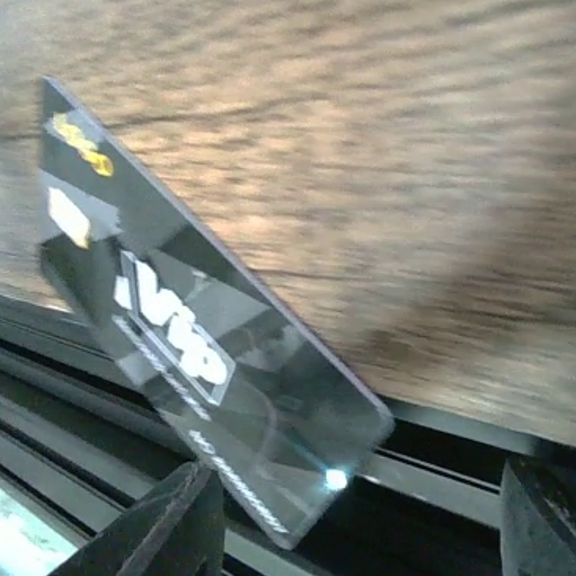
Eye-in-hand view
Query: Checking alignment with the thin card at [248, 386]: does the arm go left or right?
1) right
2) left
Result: 2
